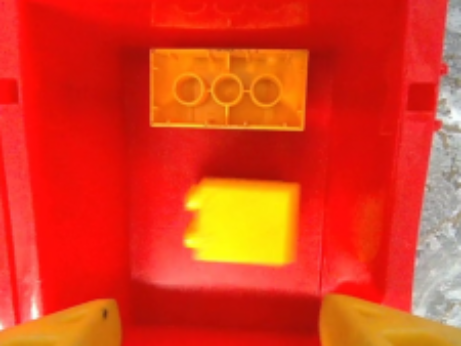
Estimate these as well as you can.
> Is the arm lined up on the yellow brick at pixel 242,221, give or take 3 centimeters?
yes
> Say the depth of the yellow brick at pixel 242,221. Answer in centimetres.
around 14.7 centimeters
